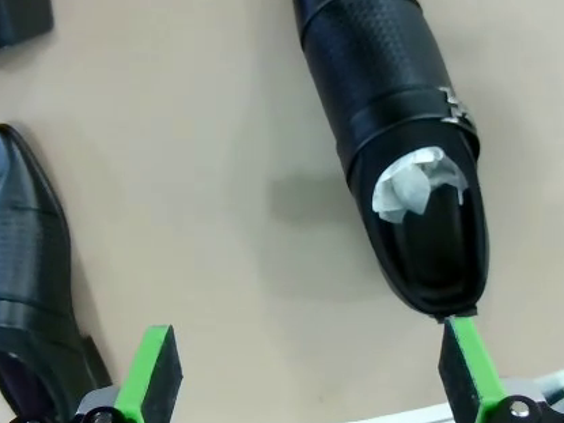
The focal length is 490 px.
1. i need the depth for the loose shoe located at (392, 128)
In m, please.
Estimated at 0.261 m.
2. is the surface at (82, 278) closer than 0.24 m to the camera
no
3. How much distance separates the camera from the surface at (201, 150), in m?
Its depth is about 0.365 m.
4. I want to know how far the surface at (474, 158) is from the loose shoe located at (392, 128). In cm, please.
Around 6.2 cm.
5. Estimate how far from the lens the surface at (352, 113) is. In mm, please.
The surface at (352, 113) sits about 281 mm away.
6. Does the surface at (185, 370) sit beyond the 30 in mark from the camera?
no
